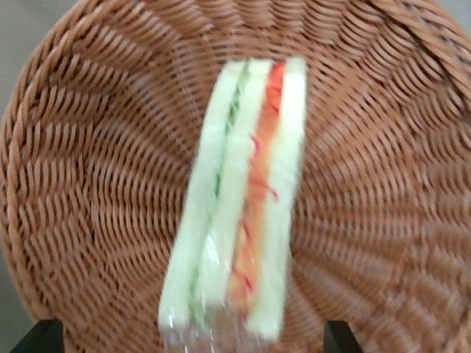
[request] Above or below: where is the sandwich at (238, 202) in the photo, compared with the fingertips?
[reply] above
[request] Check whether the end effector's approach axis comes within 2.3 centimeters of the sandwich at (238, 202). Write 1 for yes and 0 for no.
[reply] 0
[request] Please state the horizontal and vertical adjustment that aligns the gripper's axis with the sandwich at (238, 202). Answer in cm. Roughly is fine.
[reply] 2 centimeters to the right / 4 centimeters up
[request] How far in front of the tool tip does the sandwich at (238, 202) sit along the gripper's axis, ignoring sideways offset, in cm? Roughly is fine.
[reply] 4 centimeters
